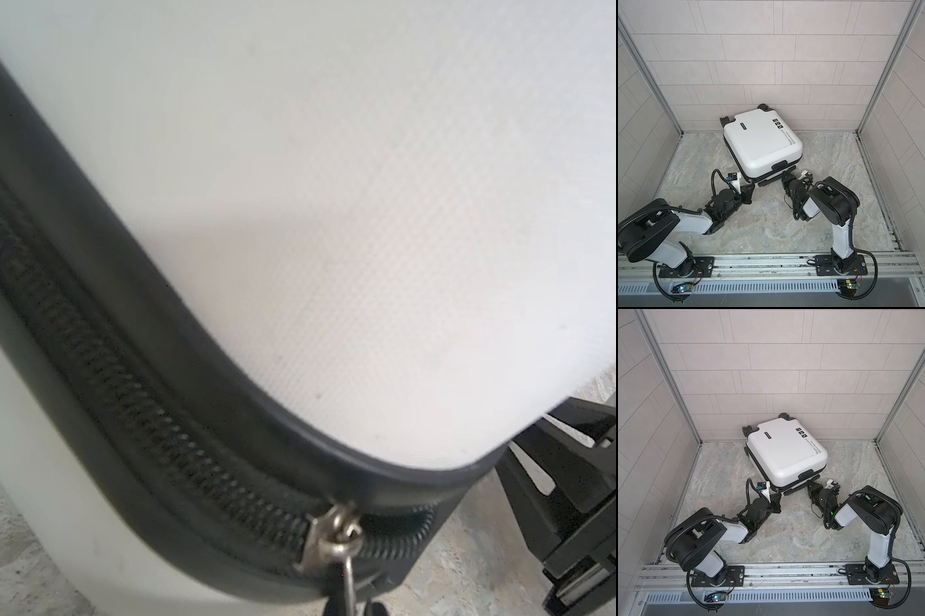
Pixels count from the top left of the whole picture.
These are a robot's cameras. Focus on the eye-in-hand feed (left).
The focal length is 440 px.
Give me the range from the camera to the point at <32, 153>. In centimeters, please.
roughly 7.3 centimeters

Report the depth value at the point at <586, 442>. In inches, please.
roughly 8.7 inches

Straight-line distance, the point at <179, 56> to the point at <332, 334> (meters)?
roughly 0.037 meters

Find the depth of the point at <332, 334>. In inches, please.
roughly 2.4 inches

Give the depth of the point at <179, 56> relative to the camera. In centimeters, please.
roughly 6.0 centimeters

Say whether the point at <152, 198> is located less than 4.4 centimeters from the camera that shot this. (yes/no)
no

